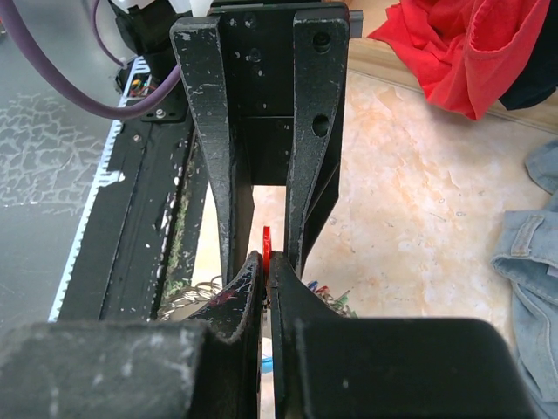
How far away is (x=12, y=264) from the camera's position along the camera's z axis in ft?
1.437

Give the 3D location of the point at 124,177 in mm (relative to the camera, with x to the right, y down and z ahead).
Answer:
(-214, -48, 472)

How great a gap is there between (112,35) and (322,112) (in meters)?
0.635

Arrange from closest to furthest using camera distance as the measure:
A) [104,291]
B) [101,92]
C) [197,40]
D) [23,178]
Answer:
1. [197,40]
2. [104,291]
3. [23,178]
4. [101,92]

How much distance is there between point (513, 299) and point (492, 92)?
0.672 feet

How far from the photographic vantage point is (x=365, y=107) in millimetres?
471

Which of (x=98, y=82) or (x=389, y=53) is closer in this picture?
(x=389, y=53)

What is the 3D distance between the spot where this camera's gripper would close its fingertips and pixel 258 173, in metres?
0.068

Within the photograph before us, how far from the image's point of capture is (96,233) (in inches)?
17.33

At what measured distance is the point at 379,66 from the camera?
46.9 cm

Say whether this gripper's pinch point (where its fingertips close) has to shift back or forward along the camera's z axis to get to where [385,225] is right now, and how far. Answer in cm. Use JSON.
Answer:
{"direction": "forward", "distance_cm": 24.8}

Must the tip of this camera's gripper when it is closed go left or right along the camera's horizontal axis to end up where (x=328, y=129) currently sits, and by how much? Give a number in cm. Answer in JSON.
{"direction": "right", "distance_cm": 2.5}

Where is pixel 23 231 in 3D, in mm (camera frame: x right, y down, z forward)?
(-346, 26, 457)

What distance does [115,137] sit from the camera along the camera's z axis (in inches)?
19.88

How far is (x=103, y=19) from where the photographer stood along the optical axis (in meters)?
0.637

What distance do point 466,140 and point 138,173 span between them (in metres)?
0.436

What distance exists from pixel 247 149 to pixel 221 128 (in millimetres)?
33

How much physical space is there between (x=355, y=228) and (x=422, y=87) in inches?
8.08

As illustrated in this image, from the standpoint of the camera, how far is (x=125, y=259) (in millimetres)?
421

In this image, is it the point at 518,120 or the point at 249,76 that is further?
the point at 518,120

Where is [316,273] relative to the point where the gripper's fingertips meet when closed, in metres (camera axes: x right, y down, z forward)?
(0.046, 0.049, 0.237)

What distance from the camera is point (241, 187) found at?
17.1 centimetres

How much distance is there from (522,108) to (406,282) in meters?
0.233

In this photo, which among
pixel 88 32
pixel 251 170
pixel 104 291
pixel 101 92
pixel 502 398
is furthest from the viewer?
pixel 88 32

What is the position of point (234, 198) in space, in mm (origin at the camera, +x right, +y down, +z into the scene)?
(-21, -6, 158)

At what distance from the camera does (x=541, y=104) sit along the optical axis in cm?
38.9

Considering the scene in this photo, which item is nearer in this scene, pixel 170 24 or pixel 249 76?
pixel 249 76
